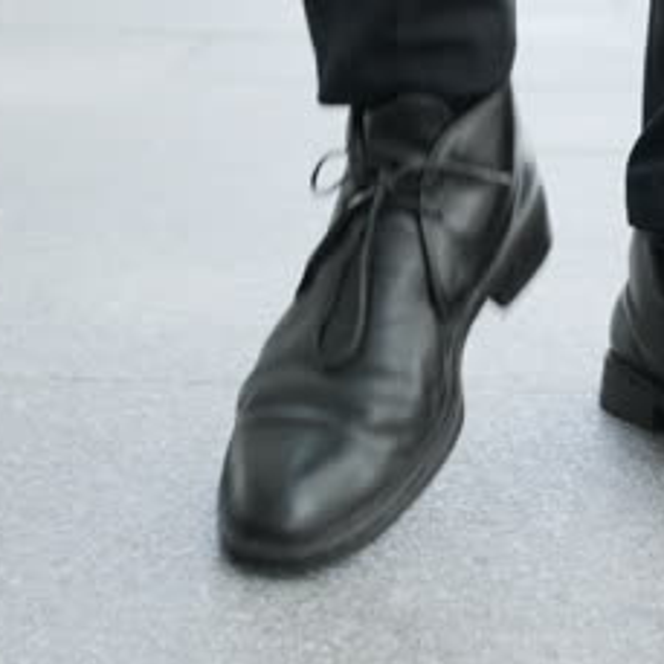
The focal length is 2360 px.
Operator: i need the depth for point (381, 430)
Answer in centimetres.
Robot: 120.7 centimetres
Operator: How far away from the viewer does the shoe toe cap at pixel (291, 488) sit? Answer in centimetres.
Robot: 116.2 centimetres
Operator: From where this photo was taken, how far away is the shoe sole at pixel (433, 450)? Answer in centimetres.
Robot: 124.2 centimetres
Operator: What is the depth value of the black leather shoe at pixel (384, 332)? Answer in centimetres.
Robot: 123.1 centimetres
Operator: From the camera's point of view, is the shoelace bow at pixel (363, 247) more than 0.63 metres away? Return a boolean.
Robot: True
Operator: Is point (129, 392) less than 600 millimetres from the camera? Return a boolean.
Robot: False
